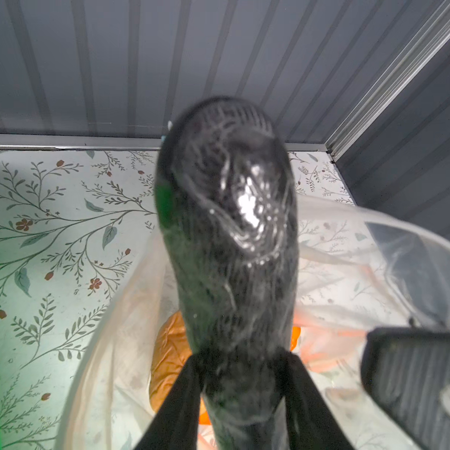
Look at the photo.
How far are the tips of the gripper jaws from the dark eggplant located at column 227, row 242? 5.5 centimetres.
